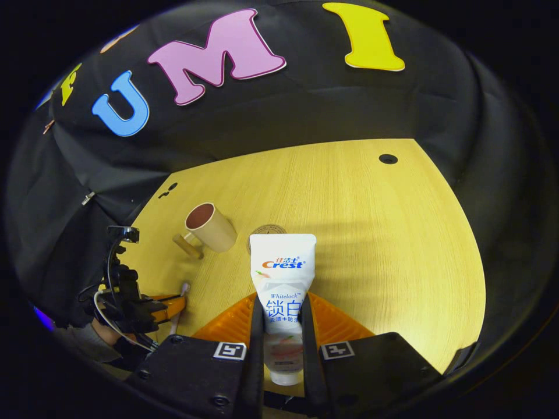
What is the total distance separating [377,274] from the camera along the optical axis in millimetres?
248

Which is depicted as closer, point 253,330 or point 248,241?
point 253,330

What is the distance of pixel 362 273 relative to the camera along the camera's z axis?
260 millimetres

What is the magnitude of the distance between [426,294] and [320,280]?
7.06 inches

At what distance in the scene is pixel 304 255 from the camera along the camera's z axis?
0.131 meters

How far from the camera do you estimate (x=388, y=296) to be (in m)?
0.215

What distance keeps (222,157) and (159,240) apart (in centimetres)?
43.2

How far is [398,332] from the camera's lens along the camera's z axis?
16.6 centimetres

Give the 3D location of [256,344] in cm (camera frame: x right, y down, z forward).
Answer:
(-1.2, 7.6, 7.0)

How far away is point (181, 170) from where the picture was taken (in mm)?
795

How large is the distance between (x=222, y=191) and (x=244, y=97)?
34.0 centimetres

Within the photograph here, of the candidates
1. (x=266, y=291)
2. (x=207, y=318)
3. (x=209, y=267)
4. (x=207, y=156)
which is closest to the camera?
(x=266, y=291)

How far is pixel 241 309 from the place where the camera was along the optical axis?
10.9cm

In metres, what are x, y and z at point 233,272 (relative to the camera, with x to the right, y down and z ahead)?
(-0.091, 0.140, 0.341)

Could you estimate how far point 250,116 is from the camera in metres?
0.521

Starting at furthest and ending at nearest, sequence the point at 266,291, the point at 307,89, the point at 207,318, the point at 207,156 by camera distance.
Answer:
the point at 207,156, the point at 307,89, the point at 207,318, the point at 266,291

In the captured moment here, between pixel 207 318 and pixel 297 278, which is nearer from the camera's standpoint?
pixel 297 278

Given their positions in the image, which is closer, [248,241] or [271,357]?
[271,357]

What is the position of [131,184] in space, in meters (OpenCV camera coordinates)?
(-0.824, -0.169, 0.800)

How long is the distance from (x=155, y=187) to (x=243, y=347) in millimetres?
1063

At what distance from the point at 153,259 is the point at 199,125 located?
52.2 cm

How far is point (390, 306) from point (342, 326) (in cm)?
19.1

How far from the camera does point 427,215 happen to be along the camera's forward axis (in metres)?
0.281
